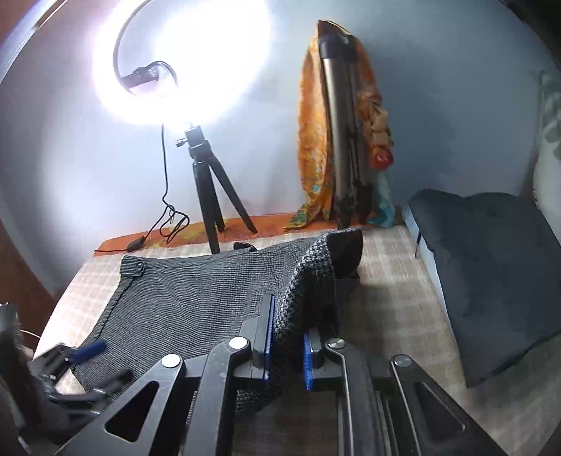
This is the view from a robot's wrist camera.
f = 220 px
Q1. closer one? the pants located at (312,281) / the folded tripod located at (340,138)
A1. the pants

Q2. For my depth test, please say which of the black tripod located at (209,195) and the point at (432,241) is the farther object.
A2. the black tripod located at (209,195)

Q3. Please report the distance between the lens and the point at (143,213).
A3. 453 mm

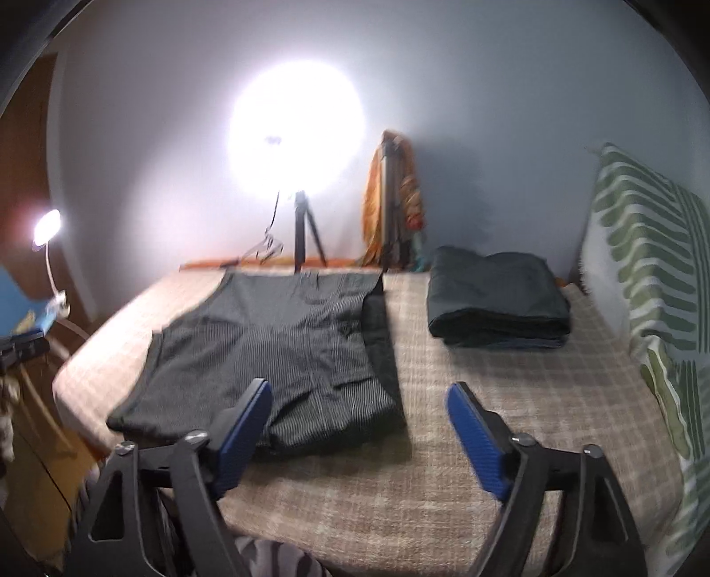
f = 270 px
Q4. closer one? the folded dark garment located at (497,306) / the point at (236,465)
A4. the point at (236,465)

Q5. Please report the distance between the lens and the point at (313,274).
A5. 579 mm

